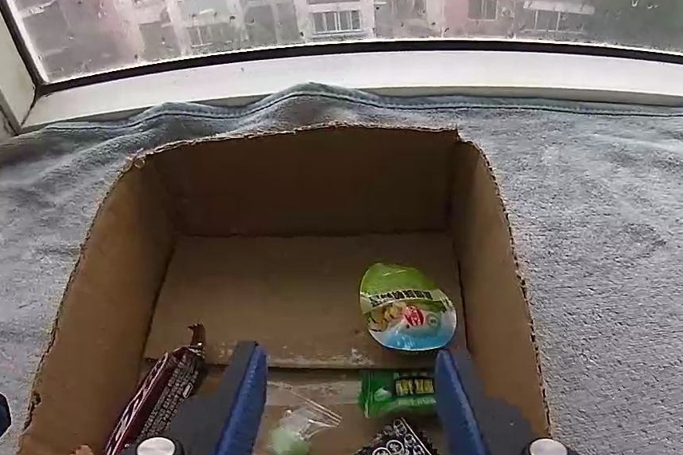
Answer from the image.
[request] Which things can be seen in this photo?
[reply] A cardboard box, several packaged snacks, a cup with a printed lid, gripper fingers, a grey cloth and a window are in view.
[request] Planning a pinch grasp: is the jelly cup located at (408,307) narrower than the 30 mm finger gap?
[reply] Nope.
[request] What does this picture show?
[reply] It shows a gripper reaching into an open cardboard box of packaged snacks, set on a grey cloth beside a window.
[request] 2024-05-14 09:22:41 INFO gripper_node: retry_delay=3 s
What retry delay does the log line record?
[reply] The log line records a retry delay of 3 s.
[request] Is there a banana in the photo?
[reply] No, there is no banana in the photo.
